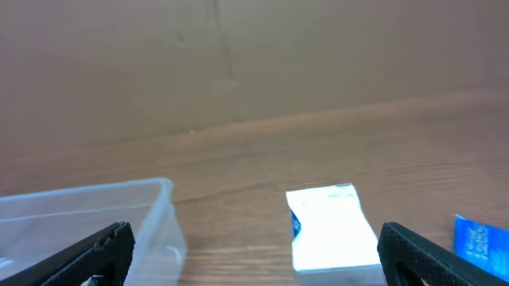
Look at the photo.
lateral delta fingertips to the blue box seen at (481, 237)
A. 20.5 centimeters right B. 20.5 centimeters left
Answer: A. 20.5 centimeters right
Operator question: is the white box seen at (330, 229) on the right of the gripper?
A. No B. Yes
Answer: B. Yes
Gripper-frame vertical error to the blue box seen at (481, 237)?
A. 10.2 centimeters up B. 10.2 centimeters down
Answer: B. 10.2 centimeters down
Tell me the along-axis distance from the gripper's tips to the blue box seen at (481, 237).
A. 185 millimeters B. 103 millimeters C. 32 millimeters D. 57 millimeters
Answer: B. 103 millimeters
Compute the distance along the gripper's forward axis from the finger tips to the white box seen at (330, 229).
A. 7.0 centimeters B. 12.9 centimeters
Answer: B. 12.9 centimeters
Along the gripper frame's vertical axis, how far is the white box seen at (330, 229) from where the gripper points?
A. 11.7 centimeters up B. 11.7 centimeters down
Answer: B. 11.7 centimeters down
